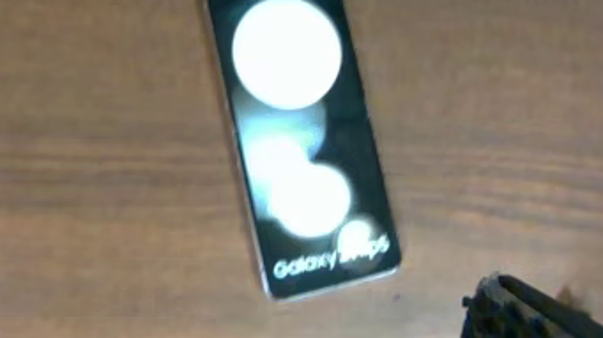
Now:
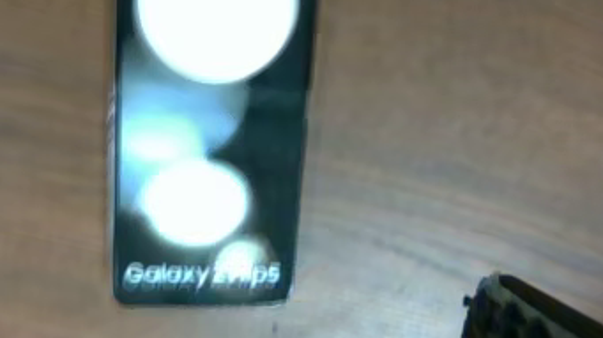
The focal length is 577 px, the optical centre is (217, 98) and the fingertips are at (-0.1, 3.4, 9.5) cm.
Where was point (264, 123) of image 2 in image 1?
[342, 127]
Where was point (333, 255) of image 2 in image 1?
[422, 221]
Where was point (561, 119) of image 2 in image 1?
[539, 81]
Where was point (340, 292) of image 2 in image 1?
[437, 253]
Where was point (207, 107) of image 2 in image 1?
[301, 124]
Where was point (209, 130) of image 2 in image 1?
[307, 140]
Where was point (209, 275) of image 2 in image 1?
[336, 257]
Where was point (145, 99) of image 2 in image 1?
[257, 129]
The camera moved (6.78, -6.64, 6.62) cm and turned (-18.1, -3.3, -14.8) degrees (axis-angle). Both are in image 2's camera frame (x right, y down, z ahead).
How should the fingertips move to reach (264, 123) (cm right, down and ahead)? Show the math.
Match in image 1: (342, 127)
Lens distortion: small
Without the rotation = (342, 127) rotated by (18.1, 3.3, 14.8) degrees = (393, -20)
Shift in y = -20 - 123 = -143 px
Pixels from centre = -20 - 98 = -118 px
Depth = (focal length * move down - pixels from centre * move ahead) / shift = (577 * (-6.64) - (-118) * 6.62) / (-143) = (-3831.28 - (-781.16)) / (-143) = -3050.12 / (-143) = 21.3 cm
Right of the camera = (x - centre x) * depth / focal length = (264 - 217) * 21.3 / 577 = 1.7 cm
Down from the camera = (y - centre y) * depth / focal length = (123 - 98) * 21.3 / 577 = 0.9 cm
From the fingertips = (right, down, depth) - fingertips = (1.7, 0.9, 21.3) - (-0.1, 3.4, 9.5) = (1.8, -2.5, 11.8) cm
Between the fingers? no
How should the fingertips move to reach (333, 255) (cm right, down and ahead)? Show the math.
Match in image 1: (422, 221)
Lens distortion: small
Without the rotation = (422, 221) rotated by (18.1, 3.3, 14.8) degrees = (438, 91)
Shift in y = 91 - 255 = -164 px
Pixels from centre = 91 - 98 = -7 px
Depth = (focal length * move down - pixels from centre * move ahead) / shift = (577 * (-6.64) - (-7) * 6.62) / (-164) = (-3831.28 - (-46.34)) / (-164) = -3784.94 / (-164) = 23.1 cm
Right of the camera = (x - centre x) * depth / focal length = (333 - 217) * 23.1 / 577 = 4.6 cm
Down from the camera = (y - centre y) * depth / focal length = (255 - 98) * 23.1 / 577 = 6.3 cm
From the fingertips = (right, down, depth) - fingertips = (4.6, 6.3, 23.1) - (-0.1, 3.4, 9.5) = (4.7, 2.9, 13.6) cm
Between the fingers? no
